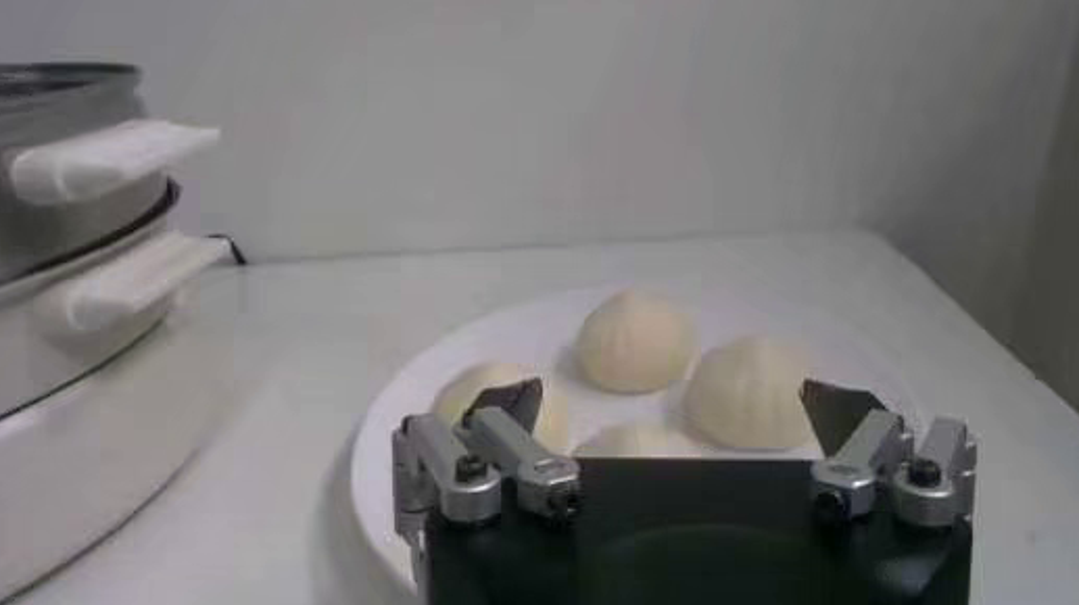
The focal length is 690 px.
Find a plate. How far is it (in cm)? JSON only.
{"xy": [524, 334], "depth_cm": 49.4}
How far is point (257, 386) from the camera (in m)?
0.466
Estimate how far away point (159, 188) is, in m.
0.355
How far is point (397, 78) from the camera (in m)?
0.620
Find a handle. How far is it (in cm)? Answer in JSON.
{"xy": [76, 170], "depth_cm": 27.5}
